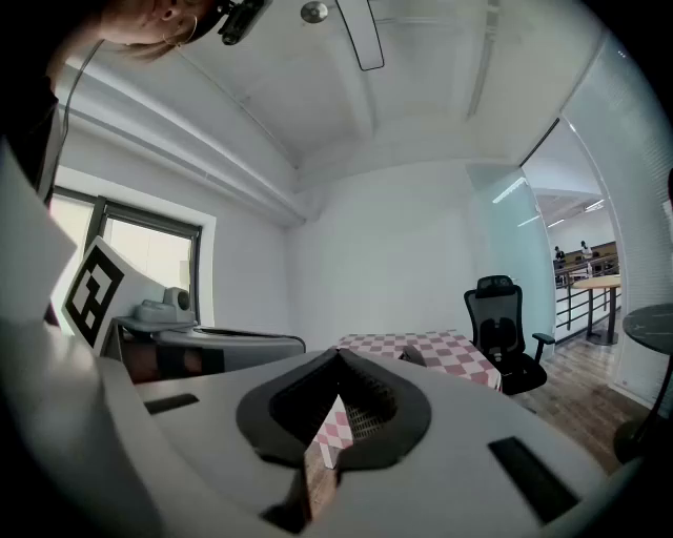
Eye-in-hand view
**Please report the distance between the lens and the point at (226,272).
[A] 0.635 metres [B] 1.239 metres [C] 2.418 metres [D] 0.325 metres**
B

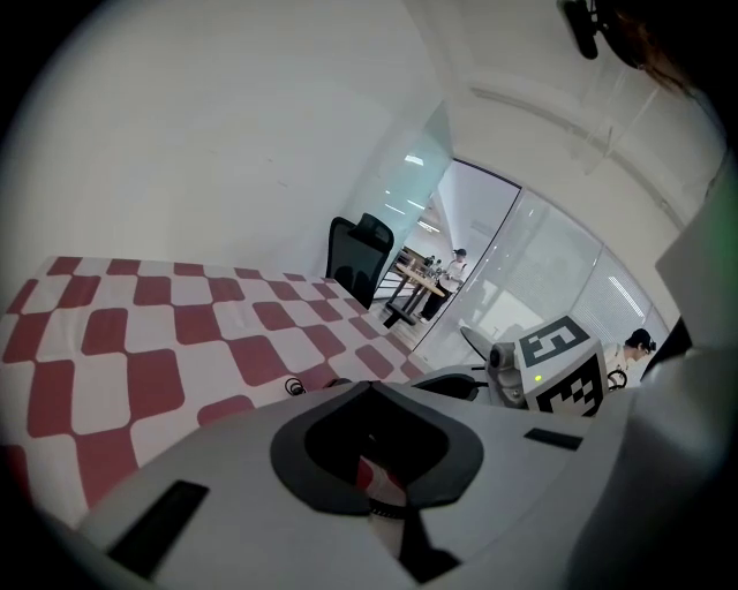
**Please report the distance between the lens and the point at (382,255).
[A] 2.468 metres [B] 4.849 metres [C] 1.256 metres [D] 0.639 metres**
C

